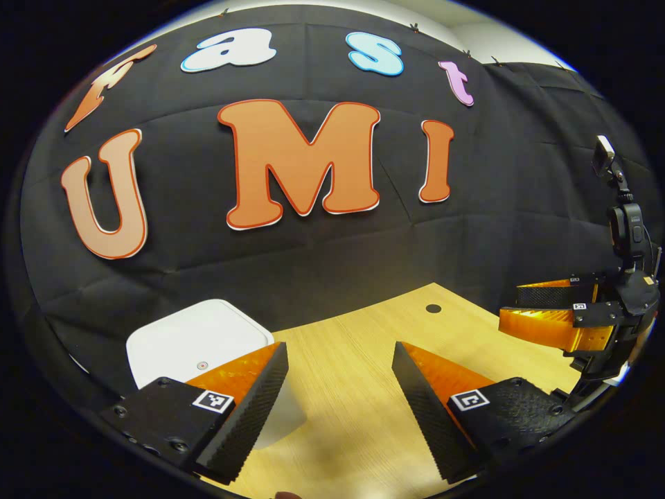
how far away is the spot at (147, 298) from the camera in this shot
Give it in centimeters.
Roughly 41.3 centimeters.
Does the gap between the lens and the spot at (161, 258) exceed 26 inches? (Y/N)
N.
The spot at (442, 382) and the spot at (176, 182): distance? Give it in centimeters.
Roughly 50.0 centimeters.
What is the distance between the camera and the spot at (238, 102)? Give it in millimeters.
Roughly 318 millimeters.
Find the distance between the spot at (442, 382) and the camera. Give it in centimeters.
Roughly 8.1 centimeters.
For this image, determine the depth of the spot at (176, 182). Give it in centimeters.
Roughly 34.2 centimeters.
